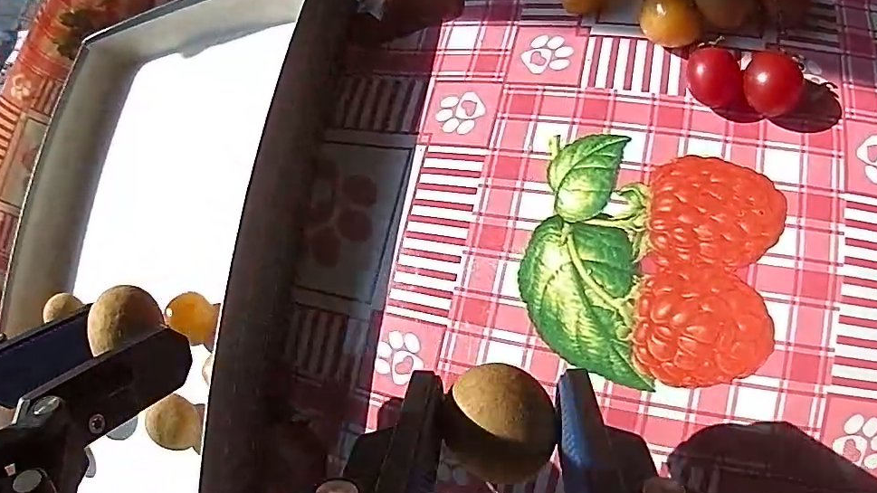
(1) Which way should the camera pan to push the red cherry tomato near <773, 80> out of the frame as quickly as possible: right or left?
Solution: left
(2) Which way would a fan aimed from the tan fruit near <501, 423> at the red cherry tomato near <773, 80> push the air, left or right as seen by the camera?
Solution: right
